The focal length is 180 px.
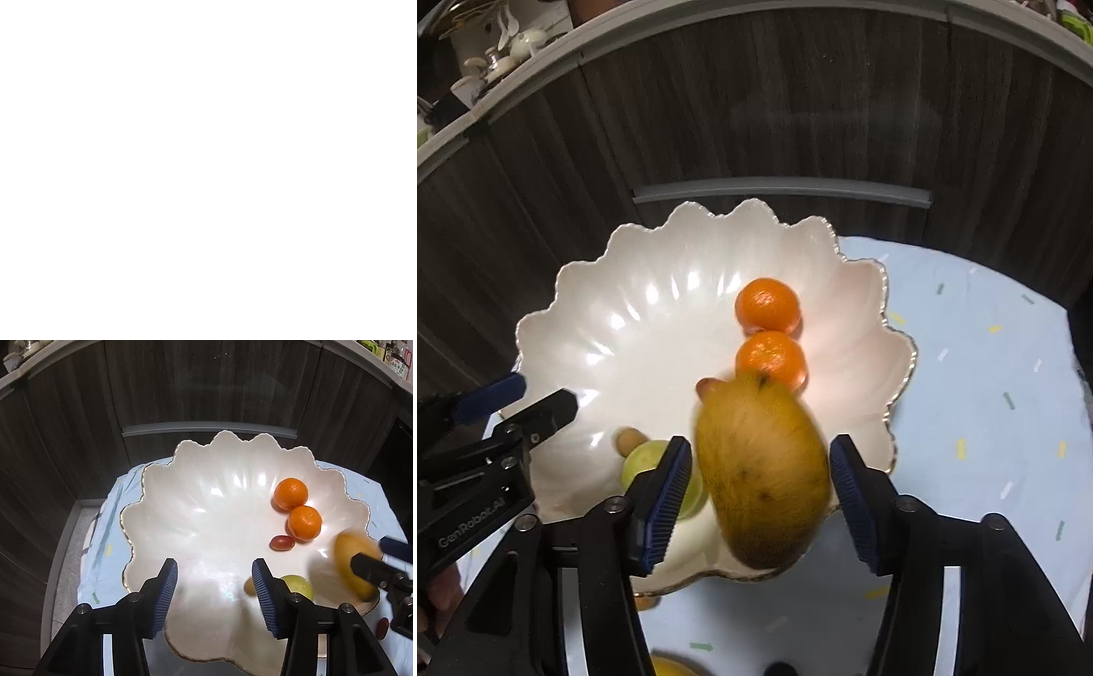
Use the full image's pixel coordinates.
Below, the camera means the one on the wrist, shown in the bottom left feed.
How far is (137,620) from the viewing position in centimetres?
6.0

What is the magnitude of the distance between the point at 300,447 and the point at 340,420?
1.473 ft

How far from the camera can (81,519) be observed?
802 millimetres

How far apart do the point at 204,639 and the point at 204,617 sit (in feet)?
0.100

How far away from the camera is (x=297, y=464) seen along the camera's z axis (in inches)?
9.40

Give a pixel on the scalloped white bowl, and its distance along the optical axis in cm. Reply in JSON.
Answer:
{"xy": [187, 504], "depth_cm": 22.5}

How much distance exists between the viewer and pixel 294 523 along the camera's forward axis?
196 mm

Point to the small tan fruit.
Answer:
(249, 586)

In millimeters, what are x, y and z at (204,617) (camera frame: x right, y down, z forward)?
(-3, 100, 146)

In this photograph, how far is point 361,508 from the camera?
17.3 cm

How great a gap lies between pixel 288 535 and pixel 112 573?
0.218 meters

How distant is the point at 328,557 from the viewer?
0.189 meters

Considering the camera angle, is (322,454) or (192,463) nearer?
(192,463)

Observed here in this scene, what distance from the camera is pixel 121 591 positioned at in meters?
0.168

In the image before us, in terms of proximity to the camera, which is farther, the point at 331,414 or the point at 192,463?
the point at 331,414

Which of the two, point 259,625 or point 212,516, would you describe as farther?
point 212,516

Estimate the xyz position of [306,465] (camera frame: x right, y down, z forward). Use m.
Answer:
(0.144, -0.063, 0.232)

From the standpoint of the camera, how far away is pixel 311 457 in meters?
0.227

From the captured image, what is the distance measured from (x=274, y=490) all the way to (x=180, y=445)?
143 millimetres
